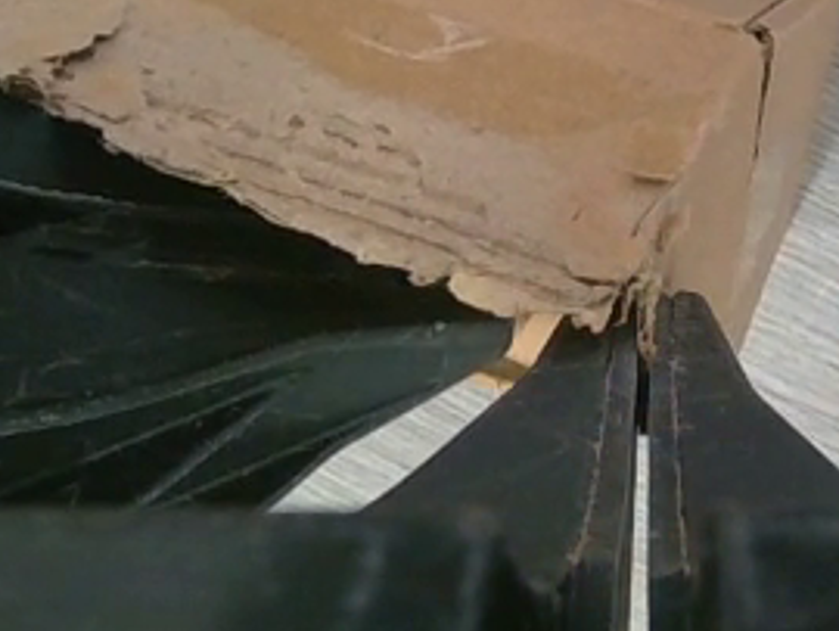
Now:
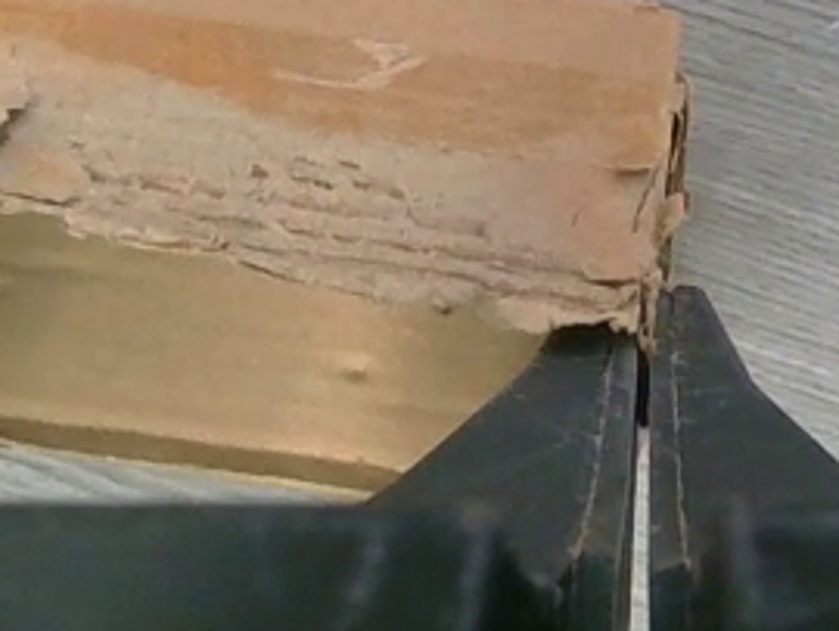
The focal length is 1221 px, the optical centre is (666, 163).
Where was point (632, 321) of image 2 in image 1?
on the gripper
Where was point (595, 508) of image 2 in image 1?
on the gripper
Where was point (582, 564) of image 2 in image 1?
on the gripper
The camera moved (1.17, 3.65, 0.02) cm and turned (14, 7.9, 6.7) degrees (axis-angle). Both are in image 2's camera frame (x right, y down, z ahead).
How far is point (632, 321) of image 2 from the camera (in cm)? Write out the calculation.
Match in image 1: it moves with the camera, so can't triangulate
Depth ≈ 12.1 cm
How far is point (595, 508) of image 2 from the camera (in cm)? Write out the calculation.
Match in image 1: it moves with the camera, so can't triangulate
Depth ≈ 8.1 cm
